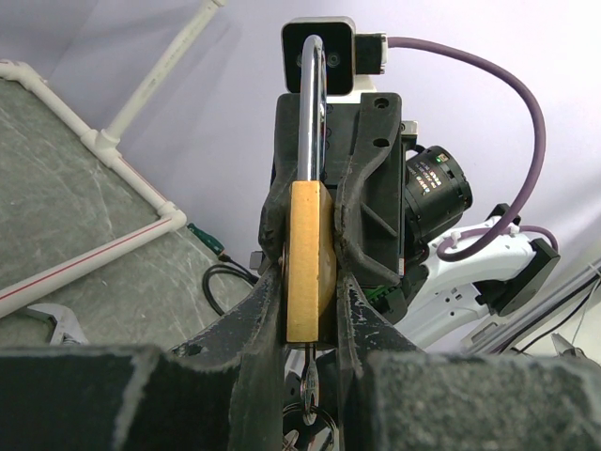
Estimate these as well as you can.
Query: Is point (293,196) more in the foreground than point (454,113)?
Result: yes
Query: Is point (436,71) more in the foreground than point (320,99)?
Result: no
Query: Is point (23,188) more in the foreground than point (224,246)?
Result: yes
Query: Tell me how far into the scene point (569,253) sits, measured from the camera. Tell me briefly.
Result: The camera is separated from point (569,253) by 76.1 cm.
